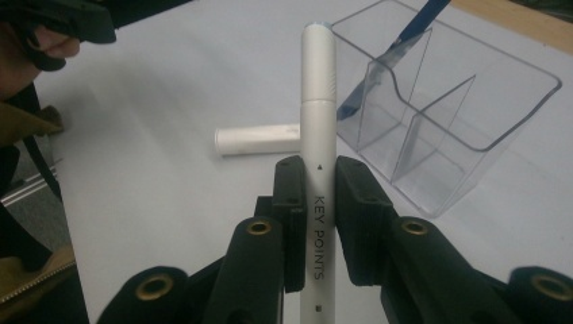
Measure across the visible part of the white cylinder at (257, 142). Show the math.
Physical size ≈ 2.3 cm
Edges: (256, 127), (258, 153)
Size in pixels = √((258 − 256)² + (153 − 127)²) = 26 px
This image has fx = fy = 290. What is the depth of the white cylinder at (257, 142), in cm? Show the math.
Distance = focal length × physical size / size in pixels = 290 × 2.3 / 26 = 25.7 cm
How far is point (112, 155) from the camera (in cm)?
28.8
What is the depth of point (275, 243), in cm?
6.1
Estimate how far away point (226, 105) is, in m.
0.317
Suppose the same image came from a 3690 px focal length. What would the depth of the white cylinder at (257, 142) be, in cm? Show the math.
Distance = focal length × physical size / size in pixels = 3690 × 2.3 / 26 = 326.4 cm
